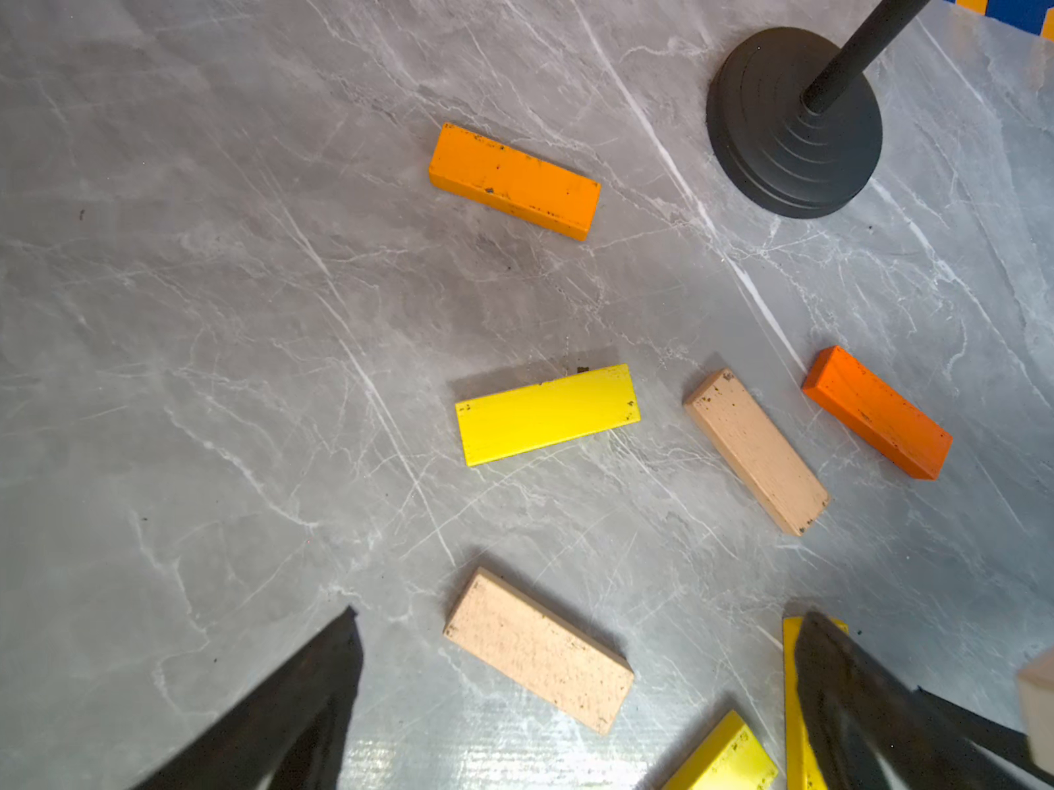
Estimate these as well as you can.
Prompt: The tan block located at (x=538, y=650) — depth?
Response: 8.0 in.

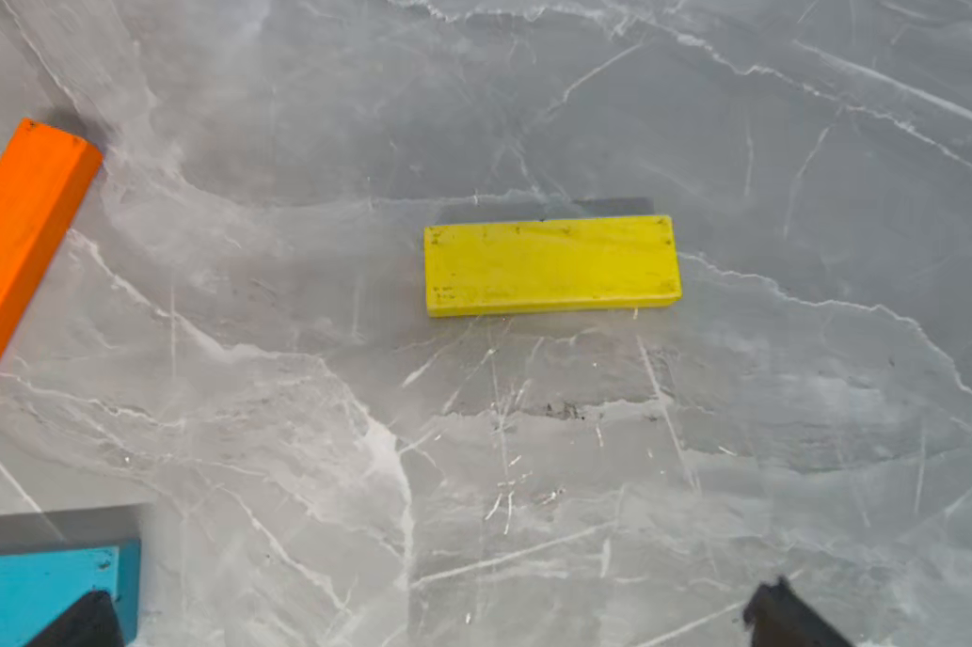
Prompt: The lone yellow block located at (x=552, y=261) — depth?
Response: 8.9 in.

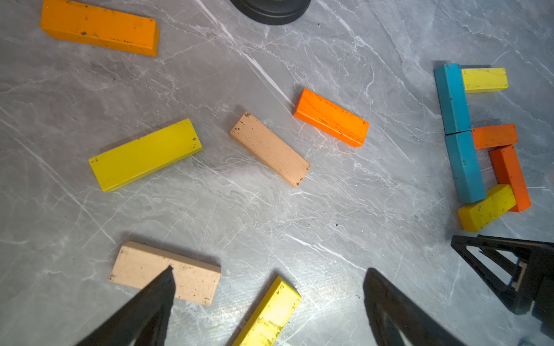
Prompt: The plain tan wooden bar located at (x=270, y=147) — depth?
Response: 7.9 in.

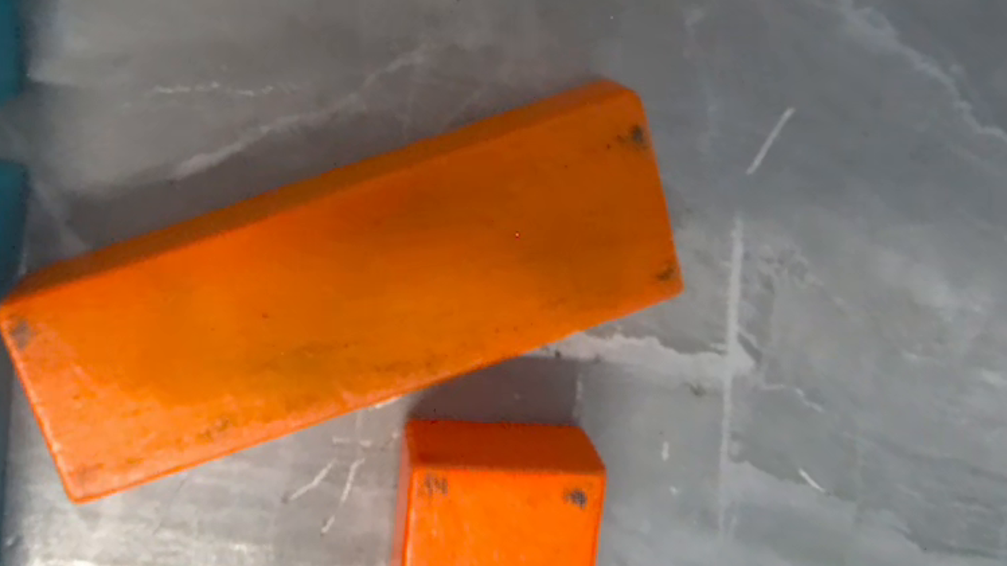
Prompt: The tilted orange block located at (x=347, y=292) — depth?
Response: 4.9 in.

